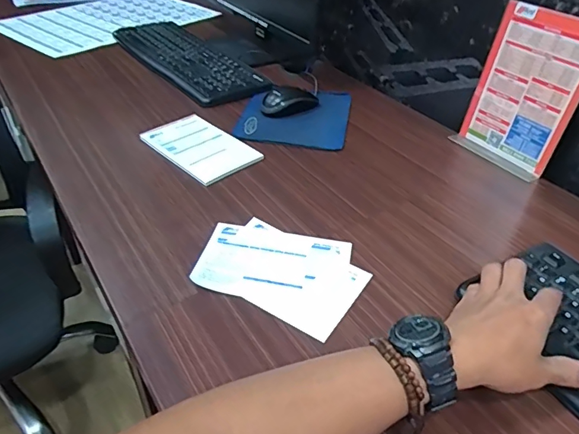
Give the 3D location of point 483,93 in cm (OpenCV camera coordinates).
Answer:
(30.5, -19.3, 71.1)

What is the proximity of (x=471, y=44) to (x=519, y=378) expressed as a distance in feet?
1.853

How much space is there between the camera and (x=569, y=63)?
0.601m

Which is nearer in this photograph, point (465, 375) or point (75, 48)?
point (465, 375)

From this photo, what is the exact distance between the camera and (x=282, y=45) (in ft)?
3.315

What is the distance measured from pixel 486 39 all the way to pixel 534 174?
219 millimetres

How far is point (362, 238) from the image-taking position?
554 mm

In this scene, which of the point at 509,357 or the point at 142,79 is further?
the point at 142,79

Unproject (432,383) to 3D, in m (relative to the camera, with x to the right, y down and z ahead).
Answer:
(0.101, 0.118, 0.319)

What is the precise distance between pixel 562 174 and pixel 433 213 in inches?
8.49

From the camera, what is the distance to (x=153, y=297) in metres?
0.464

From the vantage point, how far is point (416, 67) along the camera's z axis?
84.0 cm

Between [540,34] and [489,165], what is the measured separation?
0.195 m

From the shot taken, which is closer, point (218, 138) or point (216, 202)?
point (216, 202)

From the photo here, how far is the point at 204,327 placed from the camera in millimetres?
434

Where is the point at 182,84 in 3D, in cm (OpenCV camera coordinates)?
(-19.6, -24.3, 84.0)

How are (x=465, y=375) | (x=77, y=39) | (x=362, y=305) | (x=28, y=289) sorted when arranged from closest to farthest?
(x=465, y=375), (x=362, y=305), (x=28, y=289), (x=77, y=39)

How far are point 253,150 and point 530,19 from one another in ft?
1.416

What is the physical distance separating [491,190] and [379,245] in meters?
0.225

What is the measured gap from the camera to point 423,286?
50.7cm

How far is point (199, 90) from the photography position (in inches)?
32.35

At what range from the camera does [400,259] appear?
53.6cm

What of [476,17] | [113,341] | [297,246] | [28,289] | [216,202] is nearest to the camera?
[297,246]
